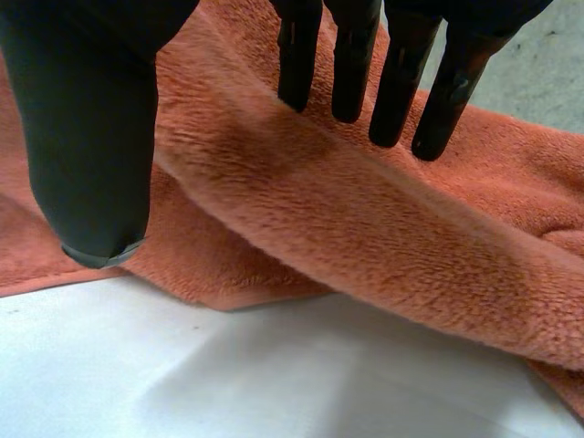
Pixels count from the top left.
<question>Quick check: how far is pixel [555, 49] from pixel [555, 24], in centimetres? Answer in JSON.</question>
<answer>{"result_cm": 3.2}</answer>
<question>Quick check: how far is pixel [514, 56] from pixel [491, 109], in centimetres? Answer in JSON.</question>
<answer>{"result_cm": 7.7}</answer>
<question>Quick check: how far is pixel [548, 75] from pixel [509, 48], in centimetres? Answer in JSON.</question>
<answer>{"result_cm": 6.6}</answer>
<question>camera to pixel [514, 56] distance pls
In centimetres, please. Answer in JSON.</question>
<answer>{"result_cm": 52.0}</answer>
